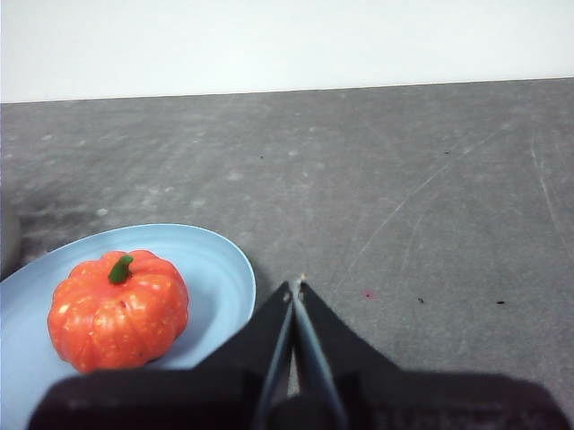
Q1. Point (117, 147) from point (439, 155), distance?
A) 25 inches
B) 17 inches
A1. B

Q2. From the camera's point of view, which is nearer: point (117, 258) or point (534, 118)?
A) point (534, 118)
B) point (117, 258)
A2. B

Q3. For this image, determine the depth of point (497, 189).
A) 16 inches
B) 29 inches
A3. A

